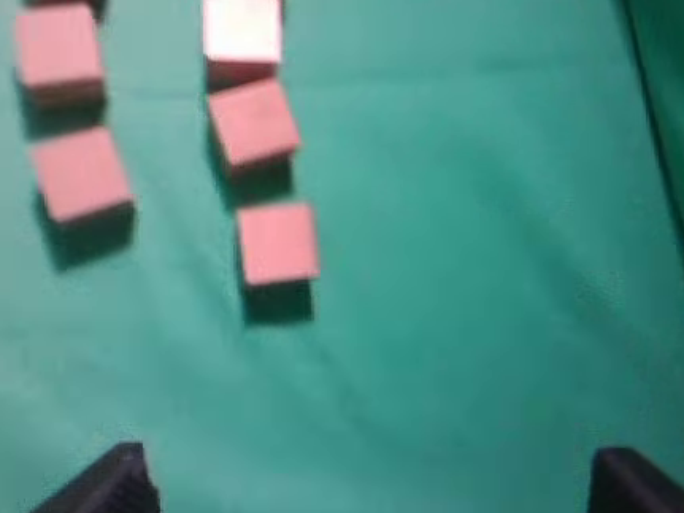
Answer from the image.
From where this photo was taken, how far away is the cube at (83, 173)? Answer in a sentence.
The distance from the camera to the cube at (83, 173) is 306 mm.
Could you estimate how far the surface at (229, 369) is from the camera? Answer in a sentence.
The surface at (229, 369) has a depth from the camera of 332 mm.
What's the length of the vector from the cube at (83, 173) to the surface at (619, 126)? Answer in a sentence.
The distance from the cube at (83, 173) to the surface at (619, 126) is 251 mm.
Which has the lower depth value, the surface at (169, 374) or the surface at (619, 126)? Answer in a sentence.
Weighing the surface at (169, 374) against the surface at (619, 126) for camera distance, the nearer is the surface at (169, 374).
What's the depth to the surface at (441, 450)? Answer in a sentence.
By my estimate, the surface at (441, 450) is 343 mm from the camera.
How much farther than the surface at (103, 494) is the surface at (364, 474) from the camera? Answer in a sentence.
The extra depth of the surface at (364, 474) over the surface at (103, 494) is 234 mm.
distance from camera to the surface at (254, 502)? Answer in a sentence.
The surface at (254, 502) has a depth from the camera of 326 mm.
Give me the direct distance from the surface at (364, 474) to the surface at (229, 369). Answer in a sentence.
As the crow flies, the surface at (364, 474) to the surface at (229, 369) is 74 mm.
